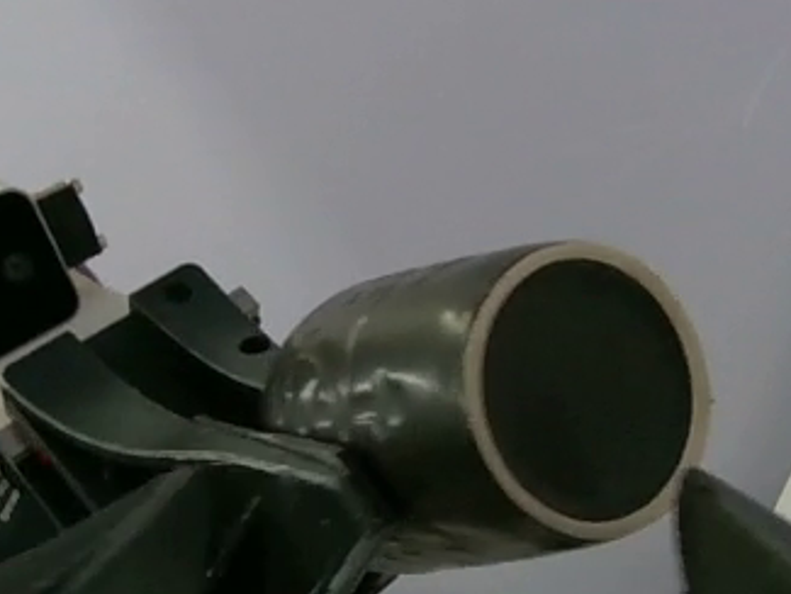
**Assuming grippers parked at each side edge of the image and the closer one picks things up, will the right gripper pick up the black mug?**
Yes

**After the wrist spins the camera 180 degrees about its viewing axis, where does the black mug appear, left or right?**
Left

